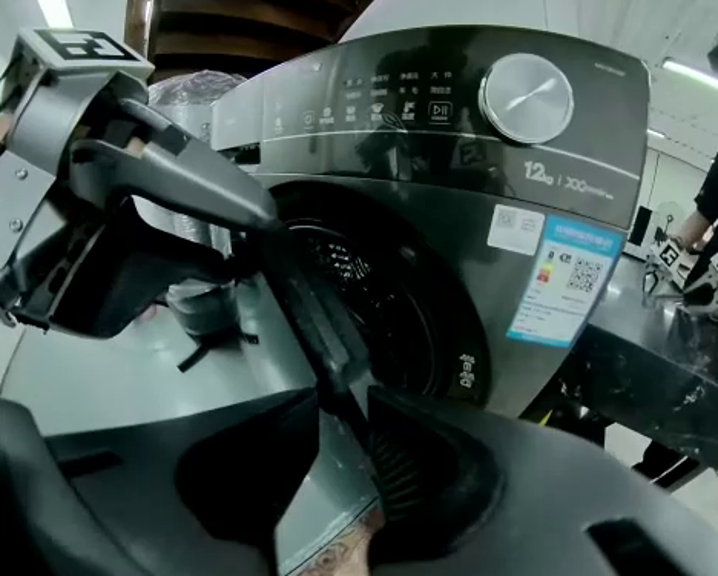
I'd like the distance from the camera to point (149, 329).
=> 0.969 meters
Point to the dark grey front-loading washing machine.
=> (470, 160)
